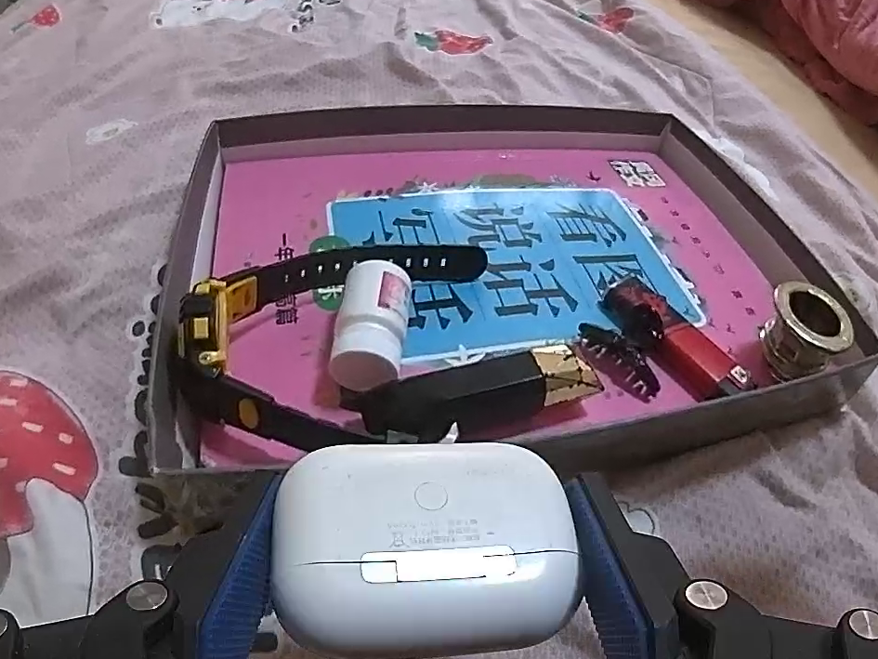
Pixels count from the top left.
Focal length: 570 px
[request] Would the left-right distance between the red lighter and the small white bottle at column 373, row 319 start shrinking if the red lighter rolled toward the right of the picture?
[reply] no
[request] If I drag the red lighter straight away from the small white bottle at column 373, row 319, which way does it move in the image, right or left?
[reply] right
